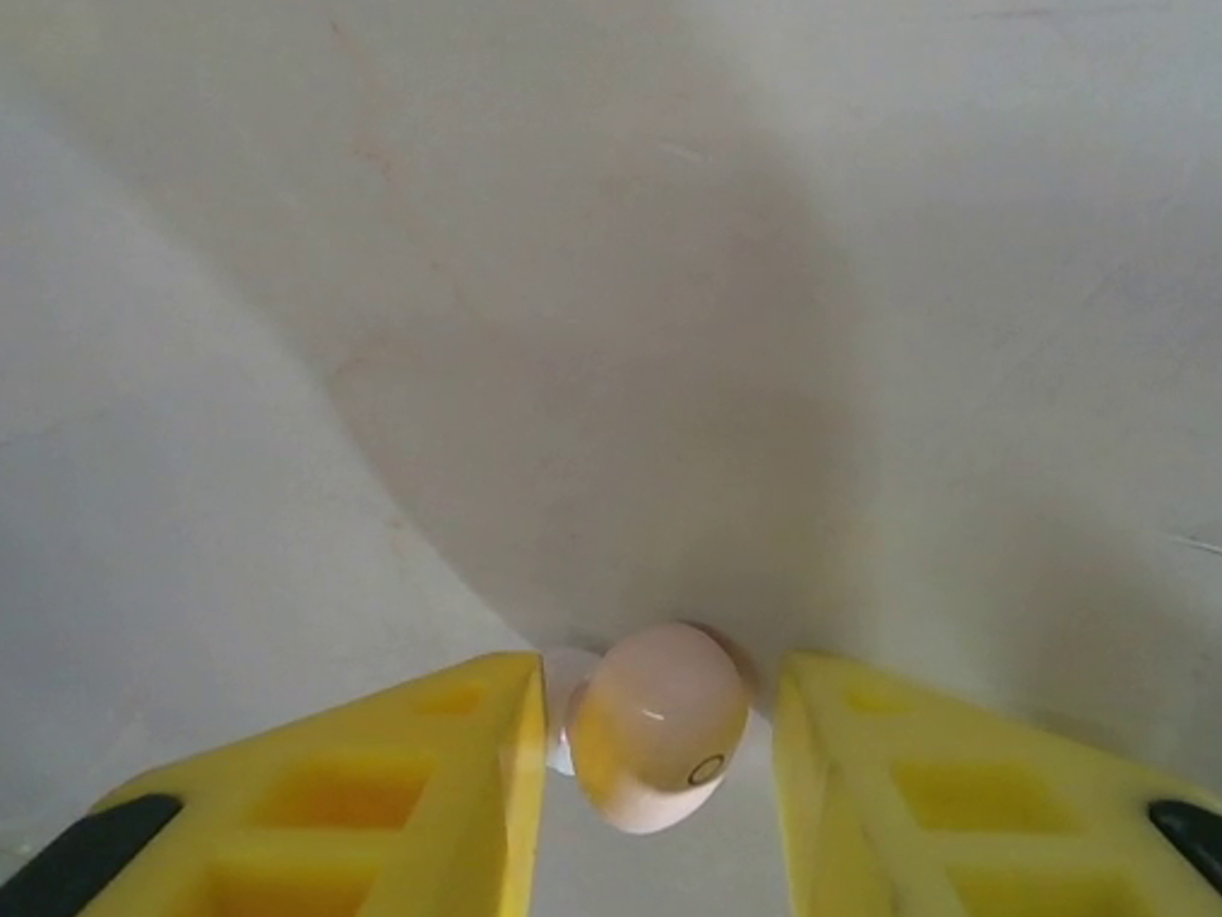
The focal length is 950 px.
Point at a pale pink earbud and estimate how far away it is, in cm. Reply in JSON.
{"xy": [660, 728], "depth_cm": 8.7}
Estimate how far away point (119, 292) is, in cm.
12.0
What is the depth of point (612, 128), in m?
0.079
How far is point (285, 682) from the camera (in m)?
0.135
